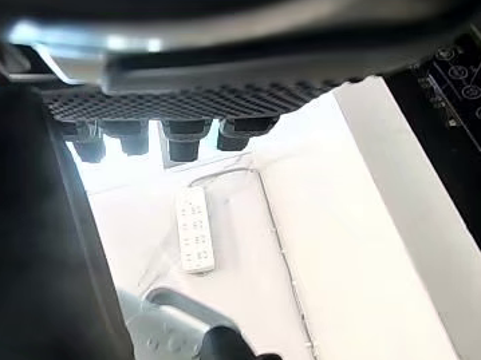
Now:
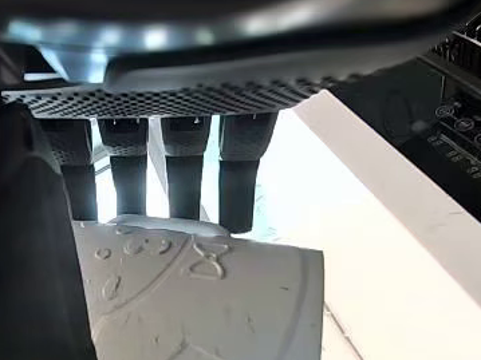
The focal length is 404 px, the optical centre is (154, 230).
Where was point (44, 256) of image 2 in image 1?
on the gripper
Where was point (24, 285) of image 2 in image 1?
on the gripper
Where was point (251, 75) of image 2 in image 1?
on the gripper
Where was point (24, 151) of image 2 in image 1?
on the gripper
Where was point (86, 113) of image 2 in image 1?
on the gripper
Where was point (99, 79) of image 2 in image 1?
on the gripper
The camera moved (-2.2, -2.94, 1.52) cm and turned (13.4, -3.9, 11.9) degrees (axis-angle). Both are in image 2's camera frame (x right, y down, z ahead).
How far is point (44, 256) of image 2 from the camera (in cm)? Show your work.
Same point in image 1: it moves with the camera, so can't triangulate
Estimated depth ≈ 5.6 cm
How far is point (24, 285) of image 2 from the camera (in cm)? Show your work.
Same point in image 1: it moves with the camera, so can't triangulate
Estimated depth ≈ 5.2 cm
